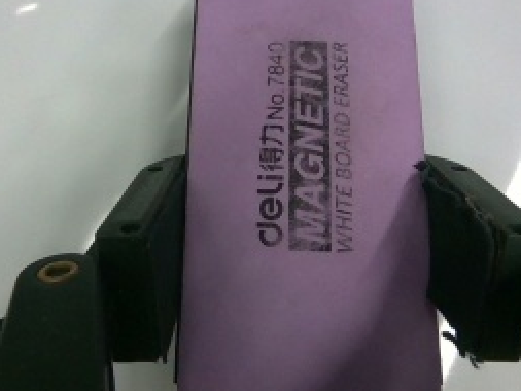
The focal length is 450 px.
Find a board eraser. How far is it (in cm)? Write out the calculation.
Pixel: (309, 332)
Endpoints: (188, 174), (417, 174)
Span in the image = 417 − 188 = 229 px
Physical span ≈ 4.2 cm
Depth = focal length × physical span ÷ span in the image = 450 × 4.2 ÷ 229 = 8.3 cm
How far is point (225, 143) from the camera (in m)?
0.082
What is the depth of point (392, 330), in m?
0.077
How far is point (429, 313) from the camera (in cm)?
7.8
